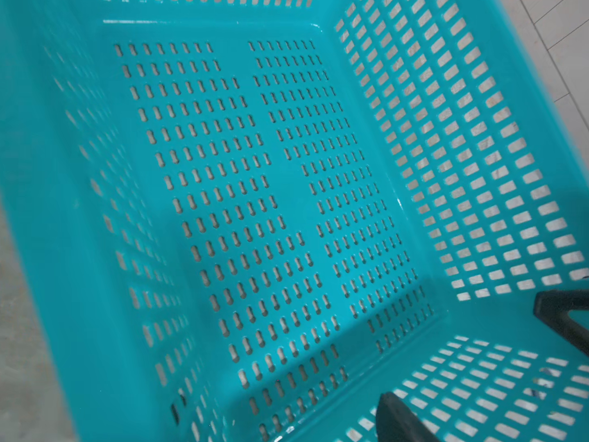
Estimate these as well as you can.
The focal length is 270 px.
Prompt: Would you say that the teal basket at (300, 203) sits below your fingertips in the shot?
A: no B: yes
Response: A

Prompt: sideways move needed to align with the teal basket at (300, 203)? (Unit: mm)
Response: 13mm right

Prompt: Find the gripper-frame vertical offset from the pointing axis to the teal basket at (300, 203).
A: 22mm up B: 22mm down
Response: A

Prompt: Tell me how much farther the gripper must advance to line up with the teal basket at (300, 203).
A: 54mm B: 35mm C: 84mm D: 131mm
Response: D

